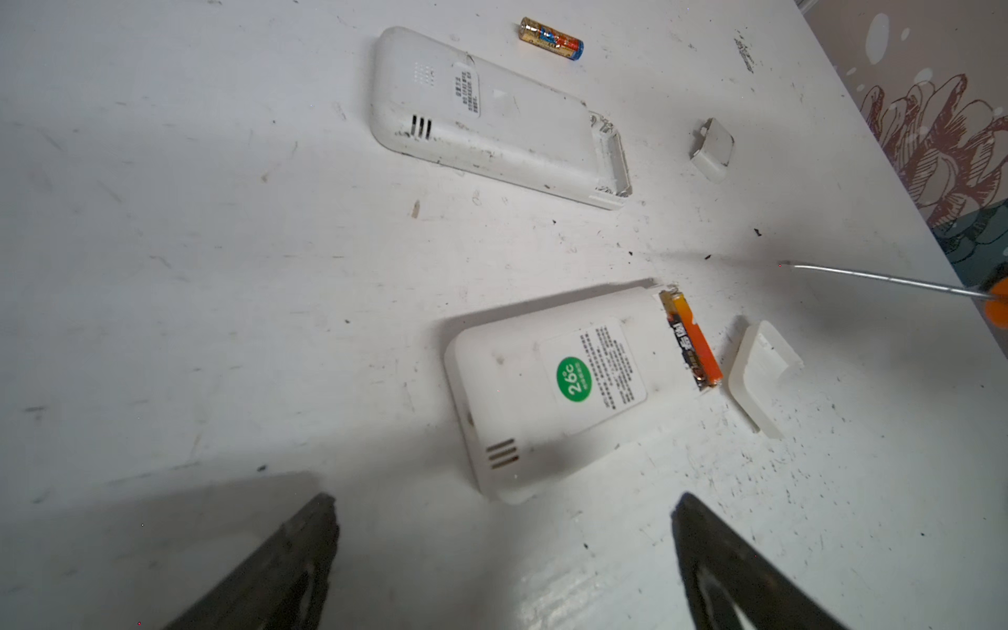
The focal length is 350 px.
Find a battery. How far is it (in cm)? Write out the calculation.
Location: (541, 35)
Edges: (520, 26), (582, 52)
Size in the image = √((582 - 520)² + (52 - 26)²) = 67 px
Actual size ≈ 4.2 cm
Depth = focal length · actual size / size in the image = 350 · 4.2 / 67 = 21.9 cm
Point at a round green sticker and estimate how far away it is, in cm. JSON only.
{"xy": [572, 370], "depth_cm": 12.7}
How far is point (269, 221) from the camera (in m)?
0.116
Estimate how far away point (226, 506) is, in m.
0.090
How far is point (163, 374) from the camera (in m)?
0.093
